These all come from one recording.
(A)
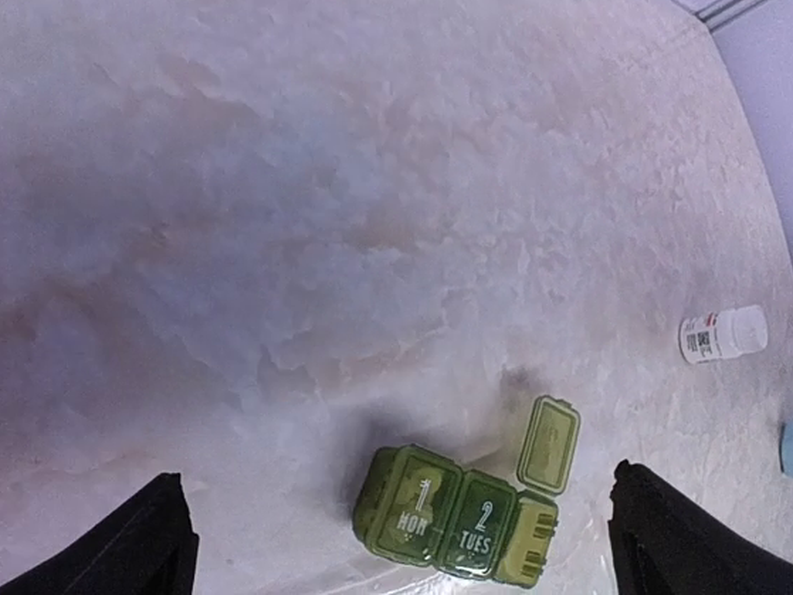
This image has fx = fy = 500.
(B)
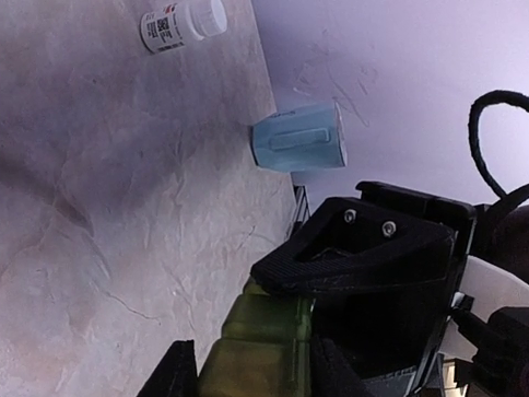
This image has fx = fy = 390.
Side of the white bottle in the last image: left.
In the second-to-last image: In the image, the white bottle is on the right.
